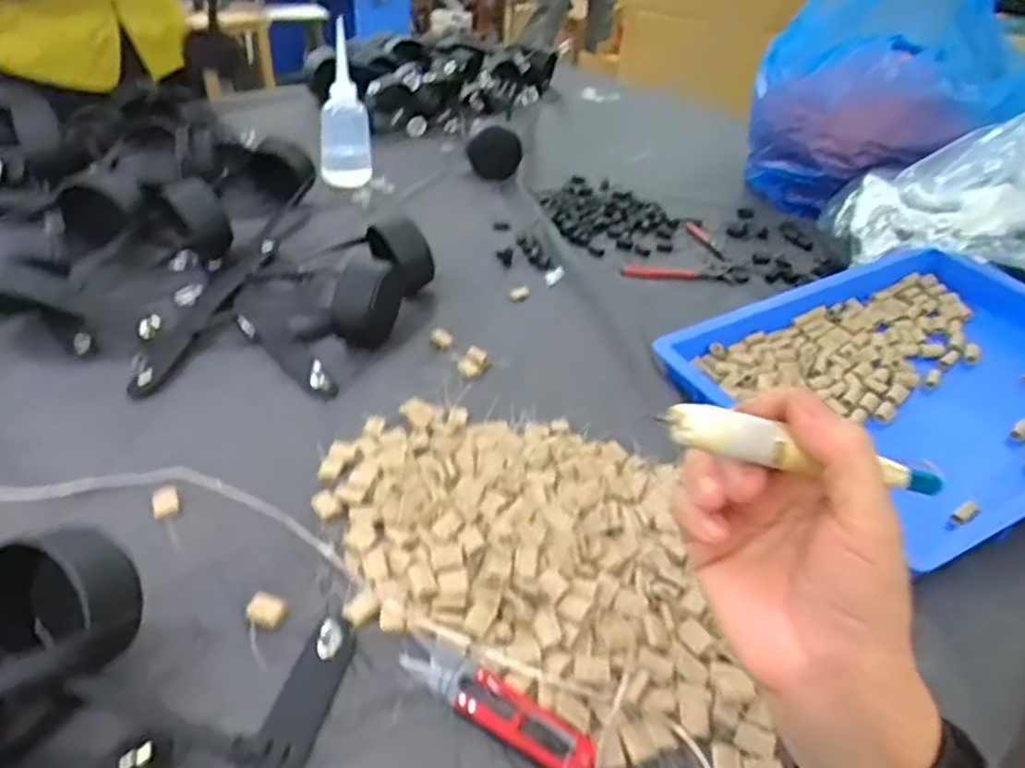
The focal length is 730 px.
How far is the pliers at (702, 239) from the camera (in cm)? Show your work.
Edge pixels: (621, 269), (750, 274)
Real size across the line of sight ≈ 15.5 cm
Size in pixels = √((750 − 621)² + (274 − 269)²) = 129 px
Distance from the camera = focal length × real size ÷ size in pixels = 730 × 15.5 ÷ 129 = 87.7 cm
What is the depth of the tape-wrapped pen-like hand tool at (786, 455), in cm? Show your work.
Edge pixels: (660, 416), (942, 487)
Real size across the line of sight ≈ 11.0 cm
Size in pixels = √((942 − 660)² + (487 − 416)²) = 291 px
Distance from the camera = focal length × real size ÷ size in pixels = 730 × 11.0 ÷ 291 = 27.6 cm
